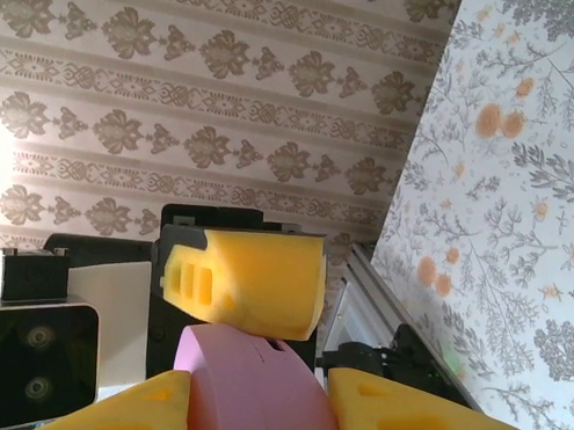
What's the depth of the case at <254, 416> in this frame? Use cm. -> About 7.2 cm
What's the depth of the spot at pixel <159, 41> in this frame? Use cm. -> About 62.9 cm
What's the depth of the spot at pixel <502, 129> in this frame? Use cm. -> About 51.5 cm
